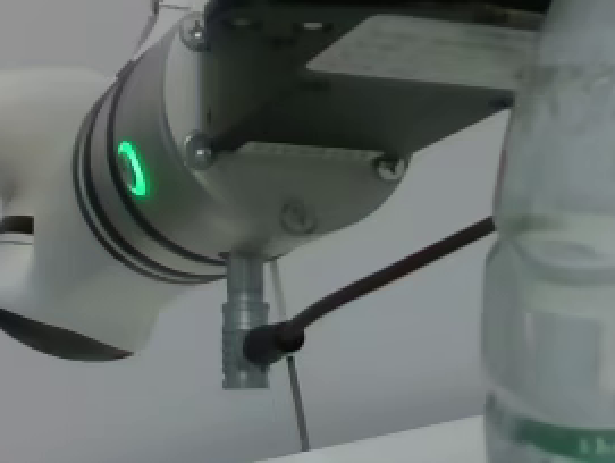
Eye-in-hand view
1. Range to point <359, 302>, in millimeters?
About 788 millimeters from the camera.
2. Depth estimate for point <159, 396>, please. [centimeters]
Looks like 77.8 centimeters.
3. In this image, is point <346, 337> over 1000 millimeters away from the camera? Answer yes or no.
No.
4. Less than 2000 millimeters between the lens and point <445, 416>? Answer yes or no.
Yes.
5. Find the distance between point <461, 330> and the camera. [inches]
The camera is 31.3 inches from point <461, 330>.
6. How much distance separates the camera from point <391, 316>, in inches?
It's about 31.1 inches away.
